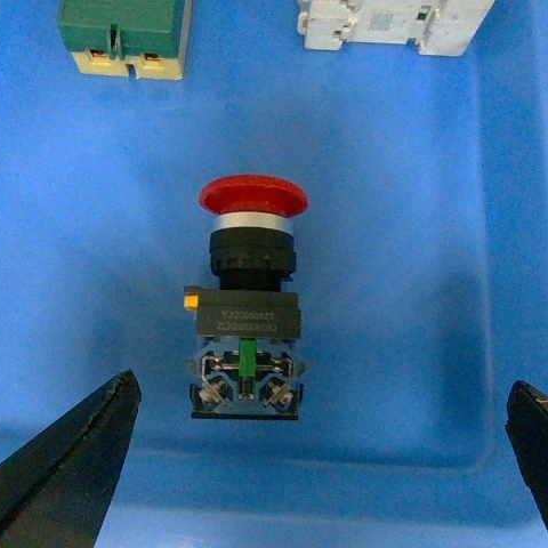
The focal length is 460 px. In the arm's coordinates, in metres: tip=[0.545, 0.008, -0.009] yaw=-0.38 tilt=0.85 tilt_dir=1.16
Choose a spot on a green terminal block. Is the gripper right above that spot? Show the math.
Green terminal block: pixel (125, 34)
Spot straight below the gripper: (296, 391)
Error right in the picture ≈ -0.066 m
Error up in the picture ≈ 0.128 m
Picture right, in the arm's axes = (cos(yaw), sin(yaw)) = (cos(-0.38), sin(-0.38)) = (0.929, -0.371)
Picture up, in the arm's axes = (-sin(yaw), cos(yaw)) = (0.371, 0.929)
Move = error right * picture right + error up * picture up = -0.066 * (0.929, -0.371) + 0.128 * (0.371, 0.929) = (-0.014, 0.143) m
New position = tip + move = (0.545, 0.008) + (-0.014, 0.143) = (0.531, 0.151) m
Distance to move = sqrt((-0.014)^2 + 0.143^2) = 0.144 m
Lined up (within 0.02 m)? 0.144 >= 0.02, so no
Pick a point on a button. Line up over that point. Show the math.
Button: pixel (249, 309)
Spot straight below the gripper: (296, 391)
Error right in the picture ≈ -0.016 m
Error up in the picture ≈ 0.023 m
Picture right, in the arm's axes = (cos(yaw), sin(yaw)) = (cos(-0.38), sin(-0.38)) = (0.929, -0.371)
Picture up, in the arm's axes = (-sin(yaw), cos(yaw)) = (0.371, 0.929)
Move = error right * picture right + error up * picture up = -0.016 * (0.929, -0.371) + 0.023 * (0.371, 0.929) = (-0.006, 0.027) m
New position = tip + move = (0.545, 0.008) + (-0.006, 0.027) = (0.539, 0.035) m
Distance to move = sqrt((-0.006)^2 + 0.027^2) = 0.028 m
Lined up before moving (within 0.02 m)? 0.028 >= 0.02, so no
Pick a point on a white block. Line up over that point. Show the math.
White block: pixel (395, 23)
Spot straight below the gripper: (296, 391)
Error right in the picture ≈ 0.042 m
Error up in the picture ≈ 0.154 m
Picture right, in the arm's axes = (cos(yaw), sin(yaw)) = (cos(-0.38), sin(-0.38)) = (0.929, -0.371)
Picture up, in the arm's axes = (-sin(yaw), cos(yaw)) = (0.371, 0.929)
Move = error right * picture right + error up * picture up = 0.042 * (0.929, -0.371) + 0.154 * (0.371, 0.929) = (0.096, 0.127) m
New position = tip + move = (0.545, 0.008) + (0.096, 0.127) = (0.641, 0.135) m
Distance to move = sqrt(0.096^2 + 0.127^2) = 0.159 m
Lined up before moving (within 0.02 m)? 0.159 >= 0.02, so no
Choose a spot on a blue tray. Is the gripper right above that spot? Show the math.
Blue tray: pixel (25, 287)
Spot straight below the gripper: (296, 391)
Error right in the picture ≈ -0.100 m
Error up in the picture ≈ 0.038 m
Picture right, in the arm's axes = (cos(yaw), sin(yaw)) = (cos(-0.38), sin(-0.38)) = (0.929, -0.371)
Picture up, in the arm's axes = (-sin(yaw), cos(yaw)) = (0.371, 0.929)
Move = error right * picture right + error up * picture up = -0.100 * (0.929, -0.371) + 0.038 * (0.371, 0.929) = (-0.079, 0.072) m
New position = tip + move = (0.545, 0.008) + (-0.079, 0.072) = (0.466, 0.080) m
Distance to move = sqrt((-0.079)^2 + 0.072^2) = 0.107 m
Lined up (within 0.02 m)? 0.107 >= 0.02, so no
